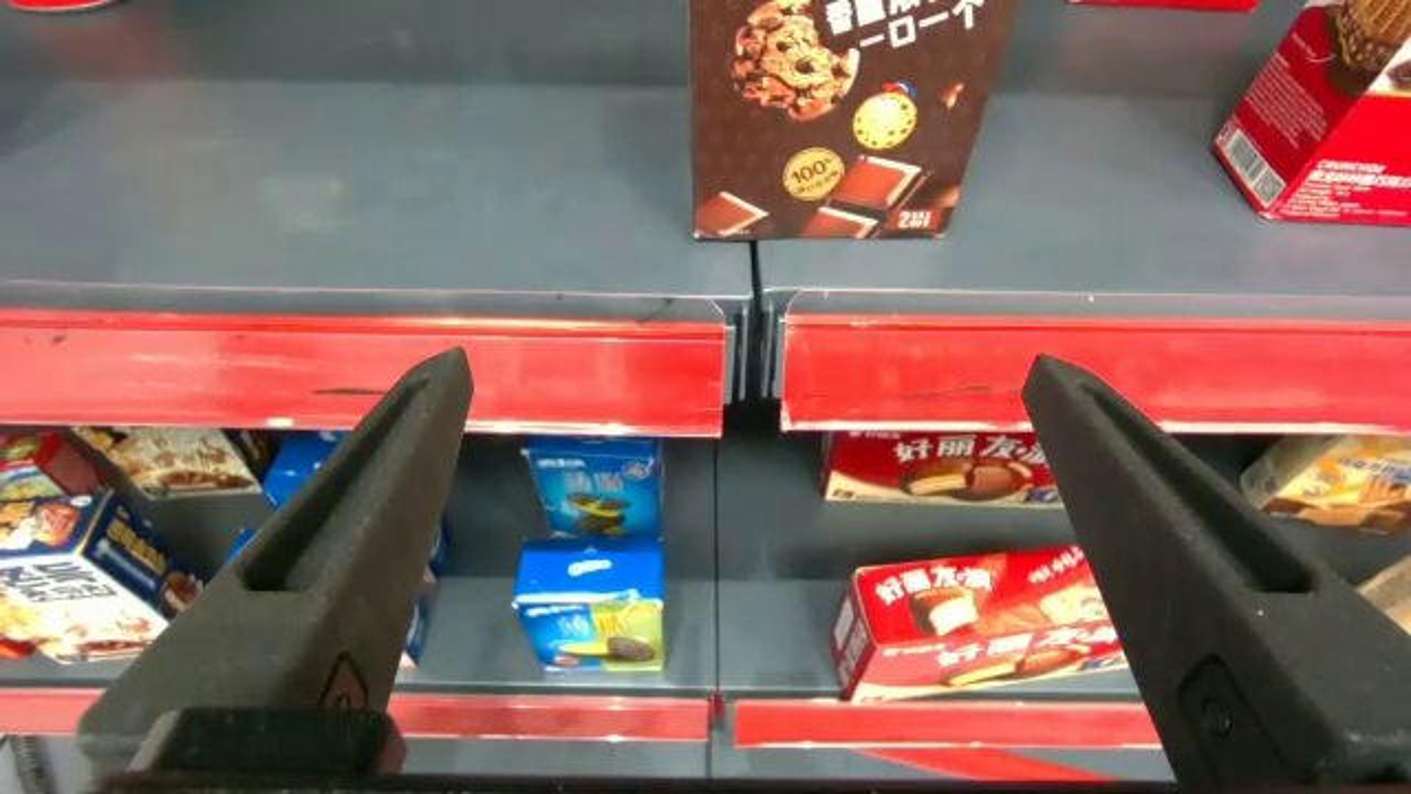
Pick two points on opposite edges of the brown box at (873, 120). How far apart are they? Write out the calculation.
Actual span ≈ 8.7 cm
Opposite edges: (693, 120), (979, 120)
Span in the image = 979 - 693 = 286 px
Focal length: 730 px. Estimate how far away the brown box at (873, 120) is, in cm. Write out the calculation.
Distance from the camera = focal length · actual span / span in the image = 730 · 8.7 / 286 = 22.2 cm
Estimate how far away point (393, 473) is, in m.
0.09
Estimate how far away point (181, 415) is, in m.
0.25
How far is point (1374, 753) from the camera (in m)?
0.06
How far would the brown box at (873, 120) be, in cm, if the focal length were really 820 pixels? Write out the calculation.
Distance from the camera = focal length · actual span / span in the image = 820 · 8.7 / 286 = 24.9 cm
